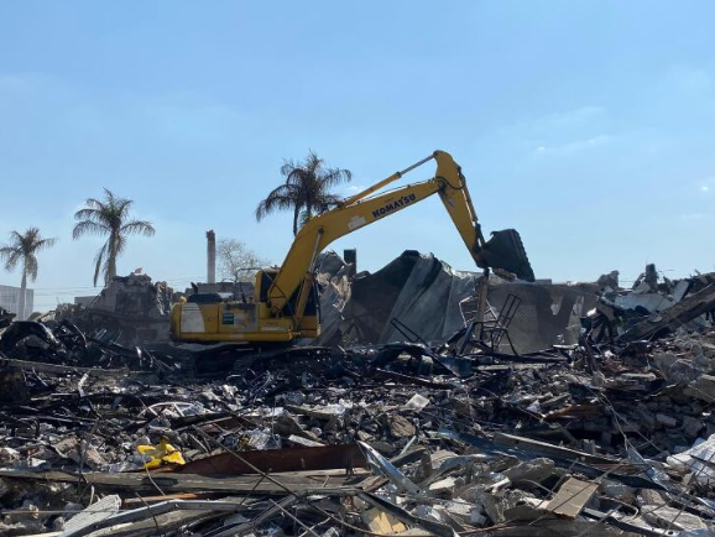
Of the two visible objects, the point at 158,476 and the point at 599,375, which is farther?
the point at 599,375

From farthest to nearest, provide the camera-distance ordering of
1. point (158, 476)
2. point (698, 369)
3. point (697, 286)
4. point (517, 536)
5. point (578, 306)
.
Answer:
point (578, 306), point (697, 286), point (698, 369), point (158, 476), point (517, 536)

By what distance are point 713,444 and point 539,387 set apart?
348cm

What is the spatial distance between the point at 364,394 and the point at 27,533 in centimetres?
589

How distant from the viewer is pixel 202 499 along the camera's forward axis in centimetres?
493

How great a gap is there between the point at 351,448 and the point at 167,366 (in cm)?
951

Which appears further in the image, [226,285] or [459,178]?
[226,285]

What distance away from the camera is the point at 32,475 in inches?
214

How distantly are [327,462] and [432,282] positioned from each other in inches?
572

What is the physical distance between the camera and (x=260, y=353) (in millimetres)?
14705

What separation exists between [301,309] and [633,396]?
855cm

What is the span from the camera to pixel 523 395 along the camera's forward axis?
8865 millimetres

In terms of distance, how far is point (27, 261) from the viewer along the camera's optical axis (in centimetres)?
4209

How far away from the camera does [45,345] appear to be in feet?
46.8

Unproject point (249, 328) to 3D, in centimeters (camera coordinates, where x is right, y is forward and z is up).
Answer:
(-209, 1494, -116)

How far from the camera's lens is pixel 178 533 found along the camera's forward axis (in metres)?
4.47

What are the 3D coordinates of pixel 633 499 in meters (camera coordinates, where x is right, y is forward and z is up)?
(1.79, 5.00, -1.49)

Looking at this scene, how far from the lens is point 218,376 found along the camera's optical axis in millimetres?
13899

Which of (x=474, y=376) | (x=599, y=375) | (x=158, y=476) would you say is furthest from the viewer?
(x=474, y=376)

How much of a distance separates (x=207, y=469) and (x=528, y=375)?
5793 mm

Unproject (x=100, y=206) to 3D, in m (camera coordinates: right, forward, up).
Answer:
(-12.97, 39.10, 3.16)

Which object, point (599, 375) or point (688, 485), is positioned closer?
point (688, 485)

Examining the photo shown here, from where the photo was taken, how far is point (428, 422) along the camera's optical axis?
8067 millimetres
